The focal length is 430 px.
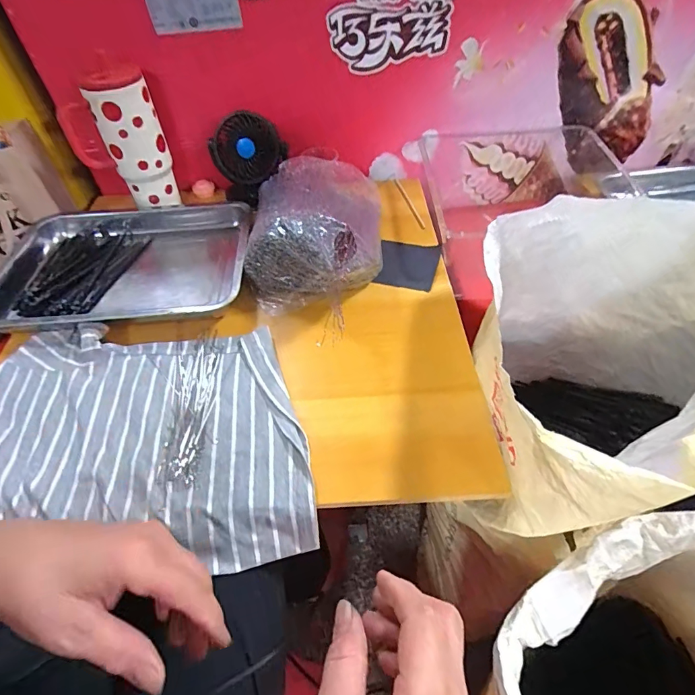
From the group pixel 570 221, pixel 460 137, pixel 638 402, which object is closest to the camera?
pixel 570 221

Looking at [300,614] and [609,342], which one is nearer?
[300,614]

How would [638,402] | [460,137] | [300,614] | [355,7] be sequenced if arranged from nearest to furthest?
[300,614]
[355,7]
[638,402]
[460,137]

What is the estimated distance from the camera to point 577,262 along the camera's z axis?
1.937ft

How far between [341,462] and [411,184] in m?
0.546

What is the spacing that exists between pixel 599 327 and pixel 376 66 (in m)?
0.534

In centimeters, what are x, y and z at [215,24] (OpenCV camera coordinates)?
(-19.6, -48.0, 64.1)

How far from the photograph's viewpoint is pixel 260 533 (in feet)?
1.355

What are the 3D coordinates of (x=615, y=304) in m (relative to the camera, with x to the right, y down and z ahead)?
(0.390, -0.062, 0.629)

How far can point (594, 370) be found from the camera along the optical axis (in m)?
0.730

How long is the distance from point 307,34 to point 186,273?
0.376m

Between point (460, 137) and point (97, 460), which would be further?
point (460, 137)

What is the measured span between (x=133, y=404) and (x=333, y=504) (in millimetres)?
257

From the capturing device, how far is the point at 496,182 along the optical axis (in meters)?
0.842

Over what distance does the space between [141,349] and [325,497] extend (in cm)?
30.1

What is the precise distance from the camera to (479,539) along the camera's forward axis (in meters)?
0.573

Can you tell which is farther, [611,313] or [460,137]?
[460,137]

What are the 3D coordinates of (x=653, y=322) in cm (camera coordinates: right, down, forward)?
(44.2, -3.7, 62.4)

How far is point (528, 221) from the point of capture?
0.551m

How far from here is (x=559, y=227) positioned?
0.557 meters

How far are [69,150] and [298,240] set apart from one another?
0.491m

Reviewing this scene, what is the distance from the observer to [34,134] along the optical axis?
26.81 inches

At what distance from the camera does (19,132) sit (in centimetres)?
66.5
